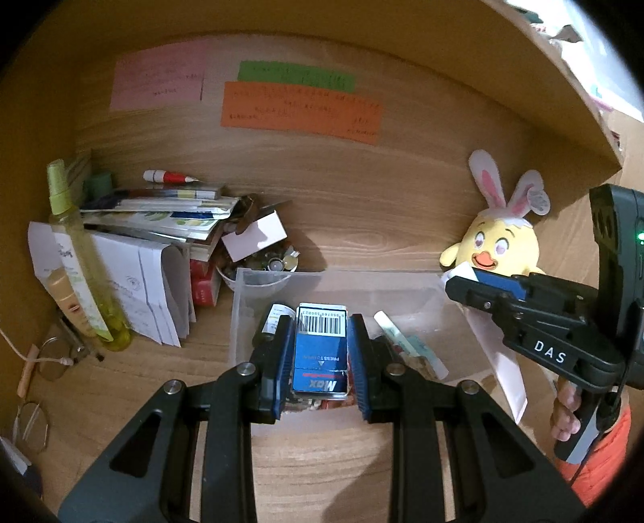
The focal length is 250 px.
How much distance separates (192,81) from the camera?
8.60 inches

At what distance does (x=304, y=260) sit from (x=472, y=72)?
366mm

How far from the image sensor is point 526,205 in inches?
12.10

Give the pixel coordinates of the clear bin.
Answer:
(258, 306)

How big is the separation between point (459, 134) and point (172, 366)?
503mm

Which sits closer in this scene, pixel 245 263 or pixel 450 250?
pixel 245 263

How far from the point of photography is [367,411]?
2.67 inches

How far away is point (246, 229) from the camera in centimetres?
27.6

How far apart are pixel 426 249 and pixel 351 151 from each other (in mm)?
232

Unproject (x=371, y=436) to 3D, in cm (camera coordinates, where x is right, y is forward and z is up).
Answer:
(4.9, 19.5, -17.4)

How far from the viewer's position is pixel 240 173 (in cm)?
30.5

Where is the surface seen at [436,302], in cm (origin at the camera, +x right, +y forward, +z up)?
(16.4, 32.4, -6.1)

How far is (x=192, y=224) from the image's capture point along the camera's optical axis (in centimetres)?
20.9

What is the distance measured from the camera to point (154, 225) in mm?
194

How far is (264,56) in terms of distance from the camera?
0.219 m

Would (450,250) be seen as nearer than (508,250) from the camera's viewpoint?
No

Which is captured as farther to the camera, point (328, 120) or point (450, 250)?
point (450, 250)

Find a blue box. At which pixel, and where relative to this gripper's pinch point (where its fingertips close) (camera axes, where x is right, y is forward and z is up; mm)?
[320,354], offset (0, -12, -13)

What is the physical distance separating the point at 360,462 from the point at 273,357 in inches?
7.15
